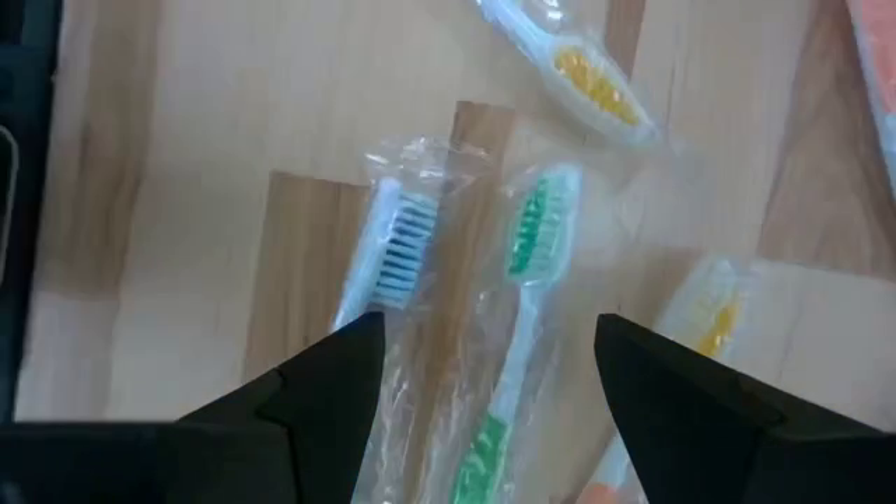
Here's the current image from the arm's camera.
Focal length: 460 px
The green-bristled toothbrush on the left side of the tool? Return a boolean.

false

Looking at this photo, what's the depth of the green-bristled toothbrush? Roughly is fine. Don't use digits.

five inches

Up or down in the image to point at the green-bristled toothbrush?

up

